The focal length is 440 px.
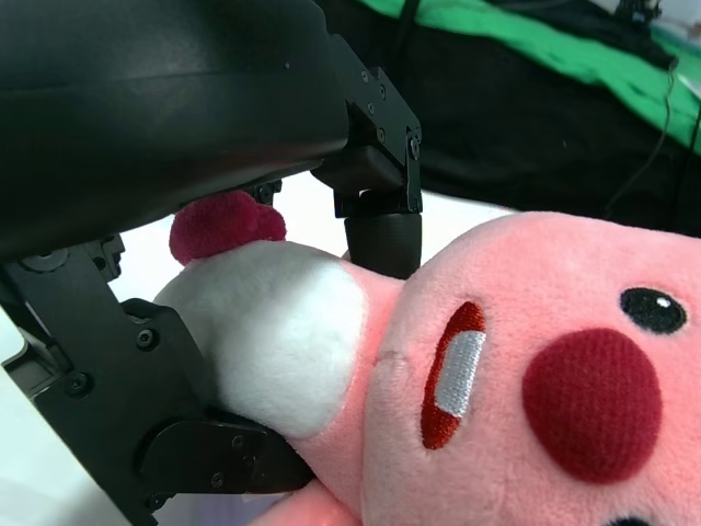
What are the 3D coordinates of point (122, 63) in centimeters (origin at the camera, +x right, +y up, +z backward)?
(-3.3, 2.8, -6.0)

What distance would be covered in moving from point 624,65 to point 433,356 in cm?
84.2

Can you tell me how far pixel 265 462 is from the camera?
9.8cm

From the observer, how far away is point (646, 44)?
86.3 centimetres

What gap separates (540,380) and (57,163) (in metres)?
0.08

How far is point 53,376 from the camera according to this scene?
0.07 meters

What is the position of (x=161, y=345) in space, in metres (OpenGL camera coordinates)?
(-0.039, -0.016, -0.086)

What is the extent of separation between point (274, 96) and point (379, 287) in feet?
0.15

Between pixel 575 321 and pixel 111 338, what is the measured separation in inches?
3.29

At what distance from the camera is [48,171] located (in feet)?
0.18

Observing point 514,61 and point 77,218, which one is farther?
point 514,61

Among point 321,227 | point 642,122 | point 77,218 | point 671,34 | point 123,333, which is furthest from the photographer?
point 671,34

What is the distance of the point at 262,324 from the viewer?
0.316 ft

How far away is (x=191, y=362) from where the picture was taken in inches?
3.57

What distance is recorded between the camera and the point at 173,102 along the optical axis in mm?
64

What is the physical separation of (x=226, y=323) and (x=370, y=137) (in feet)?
0.21

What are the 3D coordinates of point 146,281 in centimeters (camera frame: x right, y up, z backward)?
(-13.5, -1.1, -27.7)

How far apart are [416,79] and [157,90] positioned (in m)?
0.67

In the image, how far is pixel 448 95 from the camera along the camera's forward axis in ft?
2.23

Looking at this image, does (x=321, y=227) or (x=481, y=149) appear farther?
(x=481, y=149)

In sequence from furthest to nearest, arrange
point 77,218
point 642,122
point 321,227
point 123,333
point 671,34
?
point 671,34, point 642,122, point 321,227, point 123,333, point 77,218

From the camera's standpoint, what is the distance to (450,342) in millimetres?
83

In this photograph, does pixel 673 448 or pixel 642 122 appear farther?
pixel 642 122
